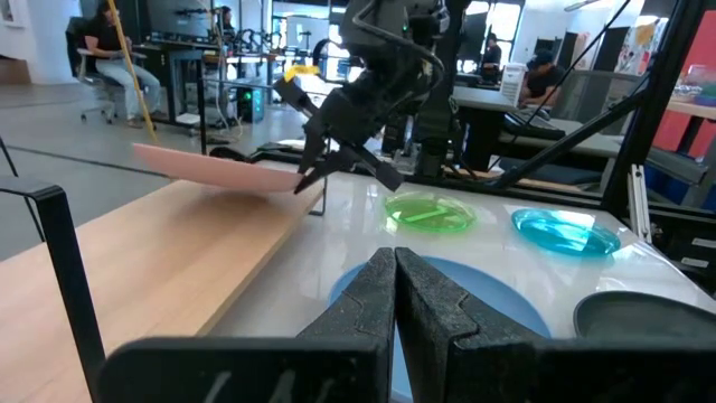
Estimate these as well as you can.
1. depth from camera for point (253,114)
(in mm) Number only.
4526
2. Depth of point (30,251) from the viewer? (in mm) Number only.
327
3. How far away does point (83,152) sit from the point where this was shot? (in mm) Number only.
3045
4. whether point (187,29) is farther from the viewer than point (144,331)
Yep.
